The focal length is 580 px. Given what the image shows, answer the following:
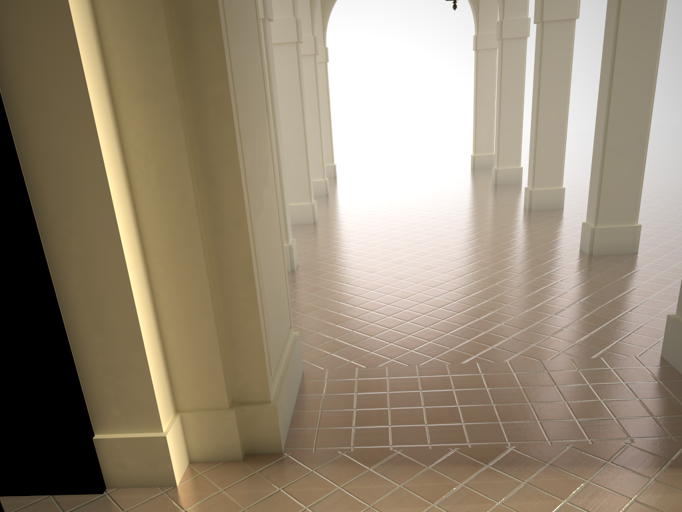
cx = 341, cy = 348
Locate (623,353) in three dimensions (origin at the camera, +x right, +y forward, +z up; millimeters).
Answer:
(2791, 5757, -45)

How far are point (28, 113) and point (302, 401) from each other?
3048 mm

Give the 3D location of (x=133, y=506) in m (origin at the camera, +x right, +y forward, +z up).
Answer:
(-1.45, 4.07, -1.09)

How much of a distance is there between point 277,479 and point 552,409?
7.75 feet

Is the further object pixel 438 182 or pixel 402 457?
pixel 438 182

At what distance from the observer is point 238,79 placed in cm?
382

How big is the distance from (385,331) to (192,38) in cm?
392

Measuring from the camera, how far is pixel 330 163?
1975 cm

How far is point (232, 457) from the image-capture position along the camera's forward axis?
449 centimetres

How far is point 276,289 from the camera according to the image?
4843 millimetres

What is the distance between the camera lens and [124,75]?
3.48 metres

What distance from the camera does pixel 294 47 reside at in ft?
37.9

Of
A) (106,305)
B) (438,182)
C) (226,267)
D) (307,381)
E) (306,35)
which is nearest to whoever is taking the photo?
(106,305)

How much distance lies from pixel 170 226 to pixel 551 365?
3.76 m

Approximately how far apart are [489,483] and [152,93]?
332 cm

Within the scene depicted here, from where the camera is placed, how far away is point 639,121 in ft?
27.1

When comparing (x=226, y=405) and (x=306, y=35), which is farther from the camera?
(x=306, y=35)

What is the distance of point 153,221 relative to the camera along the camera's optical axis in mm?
3823

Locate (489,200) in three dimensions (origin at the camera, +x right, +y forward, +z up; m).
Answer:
(3.57, 13.99, 3.56)

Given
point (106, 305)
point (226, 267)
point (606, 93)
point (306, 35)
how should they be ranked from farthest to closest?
point (306, 35) → point (606, 93) → point (226, 267) → point (106, 305)

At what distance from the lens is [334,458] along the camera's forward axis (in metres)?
4.43

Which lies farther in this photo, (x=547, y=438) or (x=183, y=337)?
(x=547, y=438)

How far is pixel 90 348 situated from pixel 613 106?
25.5 feet
